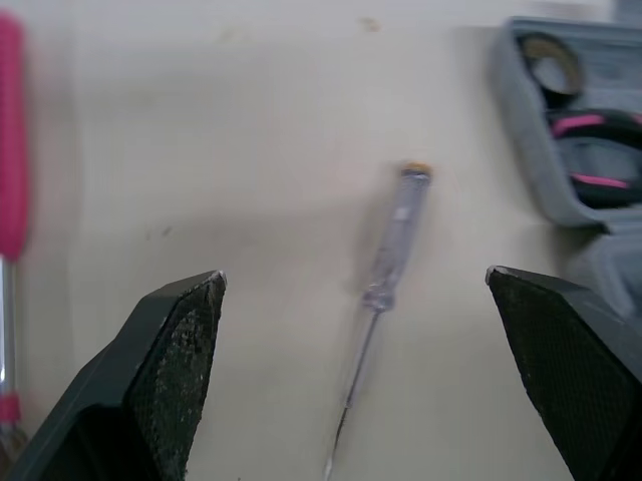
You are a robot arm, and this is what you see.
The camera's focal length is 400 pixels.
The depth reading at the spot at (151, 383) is 0.061 m.
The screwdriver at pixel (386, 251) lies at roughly 0.166 m from the camera.
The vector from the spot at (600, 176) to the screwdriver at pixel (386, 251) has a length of 0.119 m.
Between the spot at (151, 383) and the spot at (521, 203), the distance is 0.178 m.
